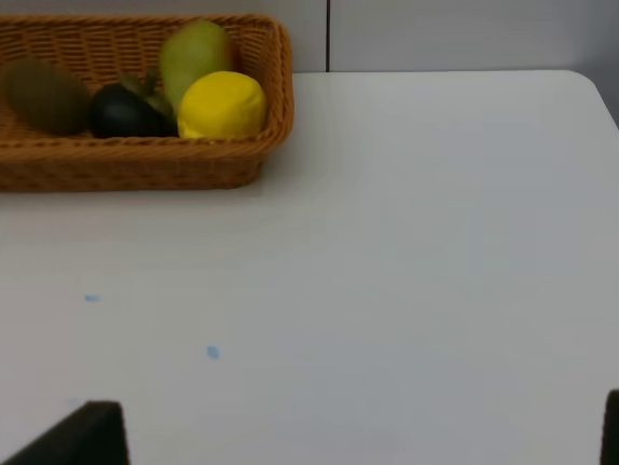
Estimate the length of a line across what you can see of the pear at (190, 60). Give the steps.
Real size ≈ 6.9 cm
Edge pixels: (163, 81), (227, 33)
Size in pixels = √((227 − 163)² + (81 − 33)²) = 80 px
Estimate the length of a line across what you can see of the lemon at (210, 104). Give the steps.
Real size ≈ 6.7 cm
Edge pixels: (180, 104), (266, 104)
Size in pixels = 266 − 180 = 86 px
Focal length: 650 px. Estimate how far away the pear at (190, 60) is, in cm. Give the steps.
Distance = focal length × real size ÷ size in pixels = 650 × 6.9 ÷ 80 = 56.1 cm
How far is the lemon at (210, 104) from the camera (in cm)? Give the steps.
Distance = focal length × real size ÷ size in pixels = 650 × 6.7 ÷ 86 = 50.6 cm
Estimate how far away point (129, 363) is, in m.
0.43
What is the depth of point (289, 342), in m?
0.44
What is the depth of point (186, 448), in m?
0.39
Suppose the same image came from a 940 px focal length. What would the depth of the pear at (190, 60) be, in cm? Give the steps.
Distance = focal length × real size ÷ size in pixels = 940 × 6.9 ÷ 80 = 81.1 cm
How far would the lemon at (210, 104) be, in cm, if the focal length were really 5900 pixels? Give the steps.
Distance = focal length × real size ÷ size in pixels = 5900 × 6.7 ÷ 86 = 459.7 cm
